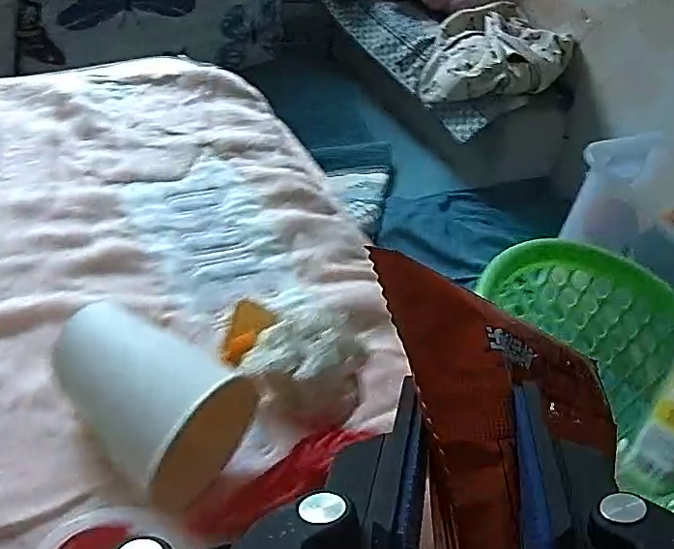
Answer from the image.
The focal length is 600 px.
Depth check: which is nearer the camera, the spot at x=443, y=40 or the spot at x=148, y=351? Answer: spot at x=148, y=351
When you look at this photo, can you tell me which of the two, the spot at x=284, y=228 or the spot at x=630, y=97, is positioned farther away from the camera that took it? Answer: spot at x=630, y=97
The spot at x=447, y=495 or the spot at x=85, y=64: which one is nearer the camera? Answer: spot at x=447, y=495
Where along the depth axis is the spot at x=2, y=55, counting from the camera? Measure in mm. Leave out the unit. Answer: 911
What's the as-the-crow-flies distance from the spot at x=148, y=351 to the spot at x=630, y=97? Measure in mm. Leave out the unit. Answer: 1034
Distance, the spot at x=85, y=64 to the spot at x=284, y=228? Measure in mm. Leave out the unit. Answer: 802
